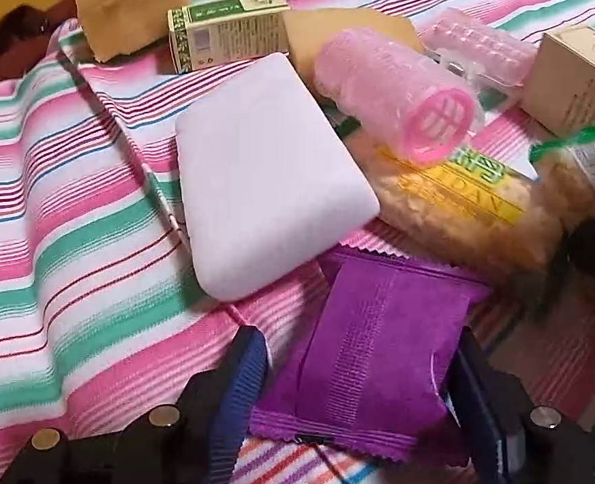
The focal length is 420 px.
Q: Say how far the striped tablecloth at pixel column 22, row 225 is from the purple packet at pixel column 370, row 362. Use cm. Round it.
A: 18
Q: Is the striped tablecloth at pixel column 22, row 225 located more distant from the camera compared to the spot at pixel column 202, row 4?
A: no
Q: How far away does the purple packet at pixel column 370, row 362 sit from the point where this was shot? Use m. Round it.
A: 0.10
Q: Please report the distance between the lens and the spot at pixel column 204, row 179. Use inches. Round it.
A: 6
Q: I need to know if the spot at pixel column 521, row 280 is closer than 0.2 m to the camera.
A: yes
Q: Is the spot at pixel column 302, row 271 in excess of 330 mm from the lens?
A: no
